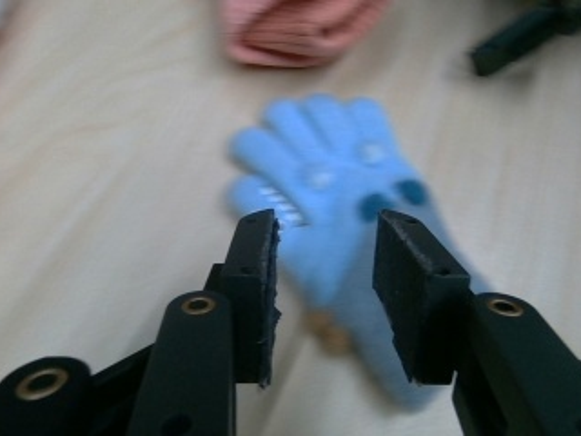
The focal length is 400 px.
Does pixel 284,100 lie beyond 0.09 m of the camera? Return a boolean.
True
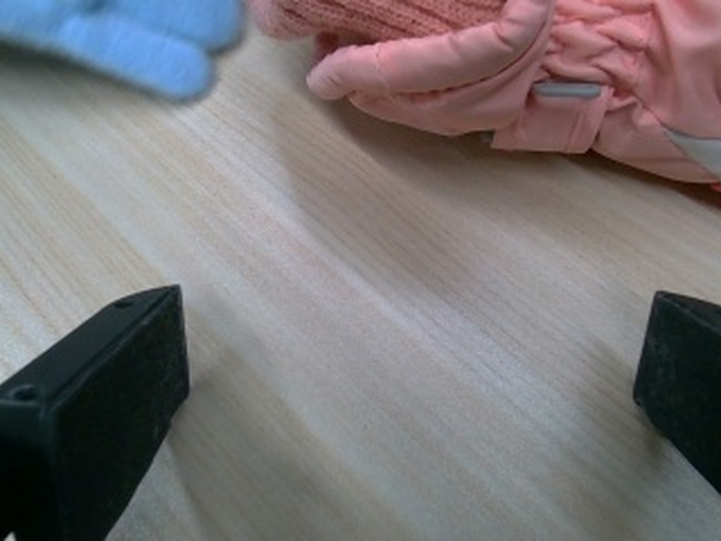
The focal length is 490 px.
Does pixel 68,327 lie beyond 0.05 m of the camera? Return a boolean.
True
